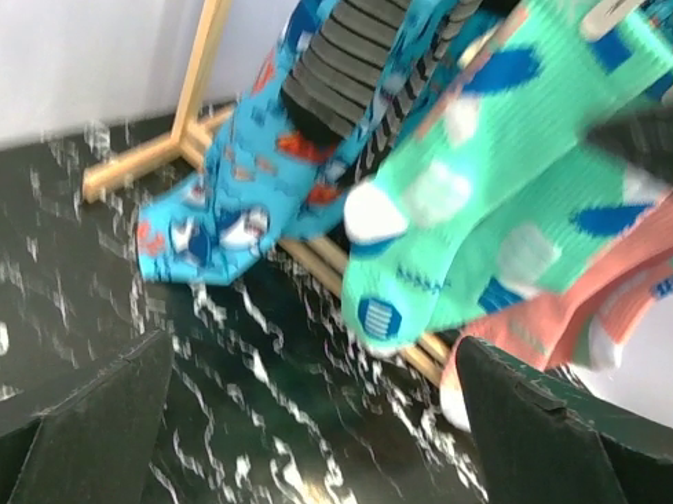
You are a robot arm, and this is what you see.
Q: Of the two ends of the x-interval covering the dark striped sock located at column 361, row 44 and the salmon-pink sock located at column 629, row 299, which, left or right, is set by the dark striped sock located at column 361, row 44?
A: left
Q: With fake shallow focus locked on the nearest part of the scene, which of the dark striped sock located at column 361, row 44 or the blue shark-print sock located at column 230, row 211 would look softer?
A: the blue shark-print sock
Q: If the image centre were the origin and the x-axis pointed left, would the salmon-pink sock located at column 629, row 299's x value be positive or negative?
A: negative
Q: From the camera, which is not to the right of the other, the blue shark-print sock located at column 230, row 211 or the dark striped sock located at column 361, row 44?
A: the blue shark-print sock
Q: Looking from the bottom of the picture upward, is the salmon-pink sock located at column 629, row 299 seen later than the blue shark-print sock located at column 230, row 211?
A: no
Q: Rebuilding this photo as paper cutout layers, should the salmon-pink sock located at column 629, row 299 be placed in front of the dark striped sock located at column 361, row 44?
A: no
